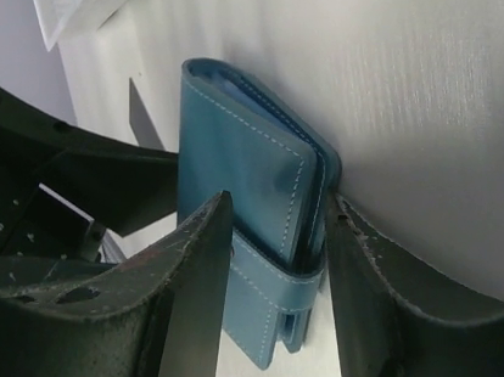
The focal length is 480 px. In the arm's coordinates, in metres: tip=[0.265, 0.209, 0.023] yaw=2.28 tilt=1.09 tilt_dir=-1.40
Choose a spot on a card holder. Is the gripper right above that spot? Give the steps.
Card holder: pixel (245, 145)
Spot straight below the gripper: (280, 201)
Offset right in the picture ≈ -0.017 m
Offset up in the picture ≈ 0.014 m
Picture right, in the arm's axes = (cos(yaw), sin(yaw)) = (cos(2.28), sin(2.28)) = (-0.651, 0.759)
Picture up, in the arm's axes = (-sin(yaw), cos(yaw)) = (-0.759, -0.651)
Move = offset right · picture right + offset up · picture up = -0.017 · (-0.651, 0.759) + 0.014 · (-0.759, -0.651) = (0.000, -0.022) m
Target = tip + move = (0.265, 0.209) + (0.000, -0.022) = (0.265, 0.187) m
Length of the move = √(0.000² + (-0.022)²) = 0.022 m
Lined up (within 0.02 m)? 0.022 ≥ 0.02, so no
